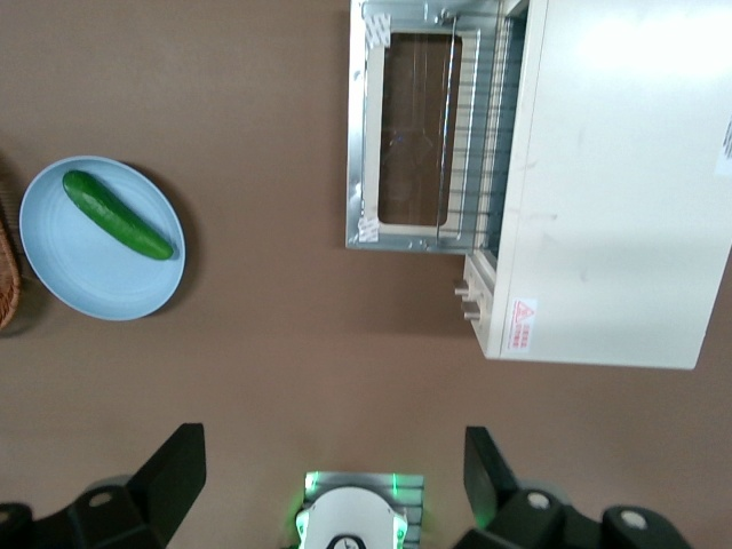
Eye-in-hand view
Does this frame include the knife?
No
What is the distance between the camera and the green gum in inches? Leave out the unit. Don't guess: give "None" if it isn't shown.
None
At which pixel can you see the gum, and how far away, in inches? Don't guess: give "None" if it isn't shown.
None
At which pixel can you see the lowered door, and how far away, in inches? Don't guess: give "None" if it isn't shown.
364,149, 21.2 inches
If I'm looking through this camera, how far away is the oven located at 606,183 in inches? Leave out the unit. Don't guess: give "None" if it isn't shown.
14.6
